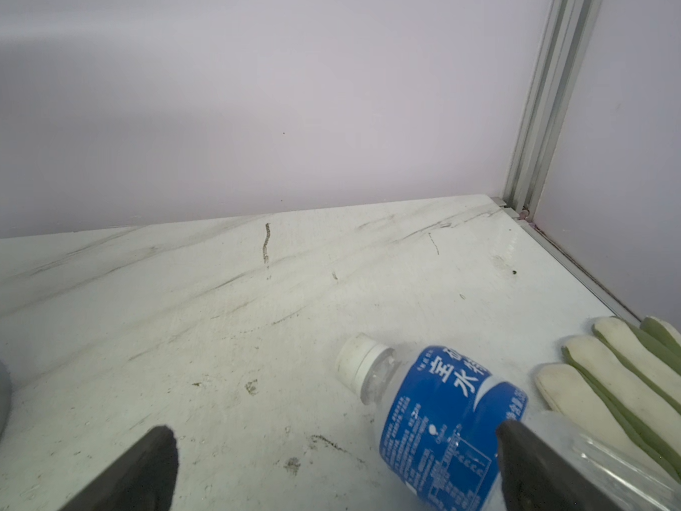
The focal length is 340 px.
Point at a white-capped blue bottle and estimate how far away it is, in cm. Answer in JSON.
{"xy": [439, 399], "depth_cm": 14.8}
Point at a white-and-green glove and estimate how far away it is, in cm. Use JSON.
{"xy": [645, 392], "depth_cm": 19.8}
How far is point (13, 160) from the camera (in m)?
0.361
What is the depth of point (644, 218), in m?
0.305
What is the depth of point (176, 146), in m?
0.375
